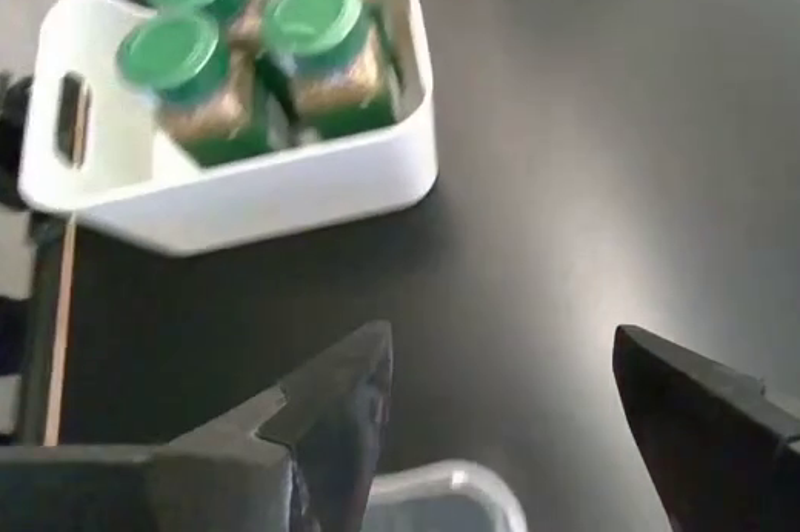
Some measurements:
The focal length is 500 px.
Q1. Turning the camera which way, left or right, would succeed in moving the white tray at 186,209 toward the centre of the frame? Format: JSON
A1. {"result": "left"}

Q2. Would a gripper entering from the right border of the photo reach the green-lidded spice jar at 222,116 sooner than one entering from the left border? Format: JSON
A2. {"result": "no"}

